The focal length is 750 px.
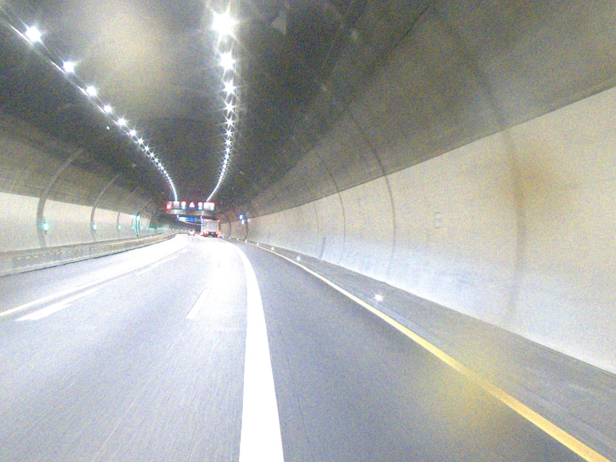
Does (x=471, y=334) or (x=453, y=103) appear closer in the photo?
(x=471, y=334)

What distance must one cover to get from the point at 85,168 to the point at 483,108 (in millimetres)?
43564

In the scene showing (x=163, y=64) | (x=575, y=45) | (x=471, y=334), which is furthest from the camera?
(x=163, y=64)

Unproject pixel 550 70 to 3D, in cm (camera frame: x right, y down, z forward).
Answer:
(305, -193, 952)

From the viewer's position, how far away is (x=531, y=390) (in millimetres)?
7324

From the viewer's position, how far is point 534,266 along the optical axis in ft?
37.0

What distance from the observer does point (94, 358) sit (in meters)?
8.68

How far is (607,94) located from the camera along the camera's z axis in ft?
27.7

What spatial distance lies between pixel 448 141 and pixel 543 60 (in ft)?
16.9

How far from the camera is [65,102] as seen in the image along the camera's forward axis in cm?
3487

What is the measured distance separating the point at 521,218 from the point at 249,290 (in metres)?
8.84

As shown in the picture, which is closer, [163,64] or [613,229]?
[613,229]

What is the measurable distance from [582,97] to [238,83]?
71.8 ft

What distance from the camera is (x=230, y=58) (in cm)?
2657

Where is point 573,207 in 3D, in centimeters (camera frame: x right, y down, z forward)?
(350, -30, 998)

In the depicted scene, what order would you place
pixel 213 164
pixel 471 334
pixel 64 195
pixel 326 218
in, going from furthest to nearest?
pixel 213 164, pixel 64 195, pixel 326 218, pixel 471 334

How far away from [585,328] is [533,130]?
9.63 feet

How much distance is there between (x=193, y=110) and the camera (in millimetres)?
42323

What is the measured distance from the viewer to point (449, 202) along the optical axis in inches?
626

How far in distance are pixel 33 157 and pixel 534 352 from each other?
34988mm

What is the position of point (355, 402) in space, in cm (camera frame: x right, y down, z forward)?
(43, 148, 681)

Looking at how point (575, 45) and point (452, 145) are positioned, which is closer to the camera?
point (575, 45)

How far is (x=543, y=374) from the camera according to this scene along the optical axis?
8216 mm
